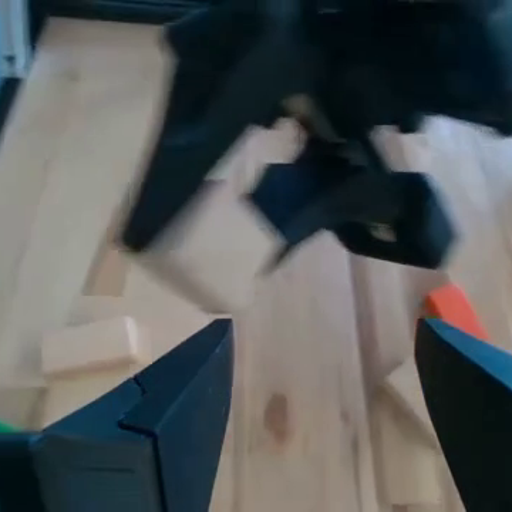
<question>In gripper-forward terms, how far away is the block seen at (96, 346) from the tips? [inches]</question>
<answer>7.2 inches</answer>
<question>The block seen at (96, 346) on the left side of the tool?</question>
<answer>yes</answer>
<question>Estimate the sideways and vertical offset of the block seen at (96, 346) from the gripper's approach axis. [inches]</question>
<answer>5.7 inches left, 4.5 inches down</answer>
